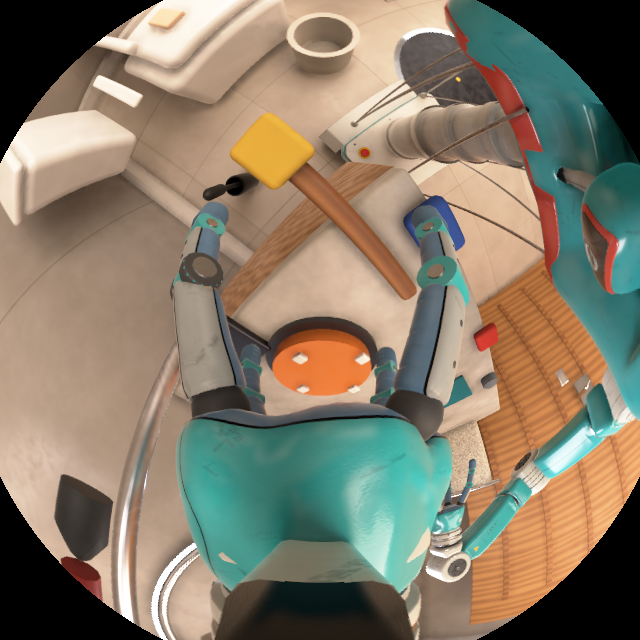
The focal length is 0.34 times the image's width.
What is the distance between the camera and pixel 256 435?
3.5cm

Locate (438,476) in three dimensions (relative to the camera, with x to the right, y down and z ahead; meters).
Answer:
(0.029, 0.039, 0.038)

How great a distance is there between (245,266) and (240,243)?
1.662 feet

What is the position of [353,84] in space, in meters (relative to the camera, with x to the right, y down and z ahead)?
(0.149, -1.049, 0.529)

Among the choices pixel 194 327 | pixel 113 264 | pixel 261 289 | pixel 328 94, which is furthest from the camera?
pixel 328 94

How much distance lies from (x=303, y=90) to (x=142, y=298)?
108.7cm

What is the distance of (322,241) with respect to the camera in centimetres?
22.5

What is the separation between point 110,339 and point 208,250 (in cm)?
67.5

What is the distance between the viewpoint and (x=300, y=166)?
0.15m

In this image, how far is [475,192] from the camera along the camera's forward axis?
0.83 meters

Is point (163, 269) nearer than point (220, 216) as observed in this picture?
No

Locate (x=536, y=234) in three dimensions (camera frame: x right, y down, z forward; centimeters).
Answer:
(159.0, -62.8, 90.4)

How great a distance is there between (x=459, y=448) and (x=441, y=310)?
3.292ft

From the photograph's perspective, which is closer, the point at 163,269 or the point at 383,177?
the point at 383,177

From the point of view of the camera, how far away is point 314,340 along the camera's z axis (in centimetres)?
28.7

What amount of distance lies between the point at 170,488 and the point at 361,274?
66.6cm

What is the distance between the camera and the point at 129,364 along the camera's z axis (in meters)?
0.43

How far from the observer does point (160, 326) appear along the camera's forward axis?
57.6 cm

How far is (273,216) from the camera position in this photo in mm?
1003

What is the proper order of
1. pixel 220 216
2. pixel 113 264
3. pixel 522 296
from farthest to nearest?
pixel 522 296 → pixel 113 264 → pixel 220 216

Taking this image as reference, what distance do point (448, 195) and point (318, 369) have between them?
1.15m

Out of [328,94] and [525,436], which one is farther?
[525,436]

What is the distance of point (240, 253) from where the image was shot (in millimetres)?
1040
